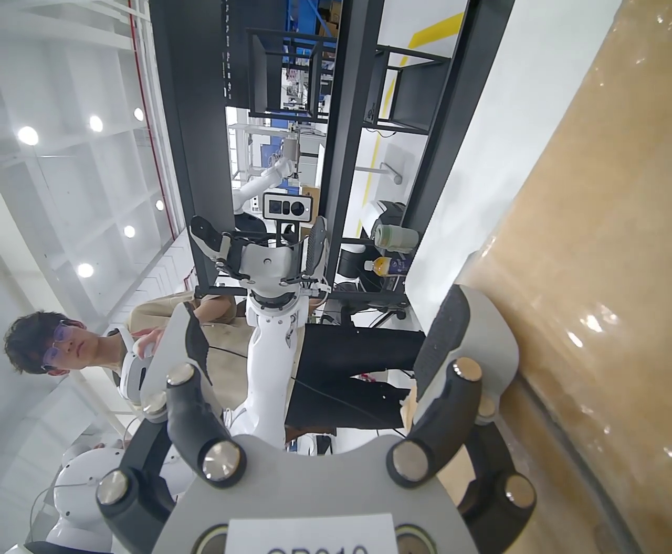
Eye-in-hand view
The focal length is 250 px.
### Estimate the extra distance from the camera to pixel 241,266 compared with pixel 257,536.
23.4 cm

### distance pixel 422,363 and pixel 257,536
6.6 cm

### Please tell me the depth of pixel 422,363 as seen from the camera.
8.9 cm

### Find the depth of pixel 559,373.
7.3 cm

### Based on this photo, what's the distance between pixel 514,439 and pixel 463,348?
4.5 cm

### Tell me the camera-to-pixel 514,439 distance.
8.5 cm

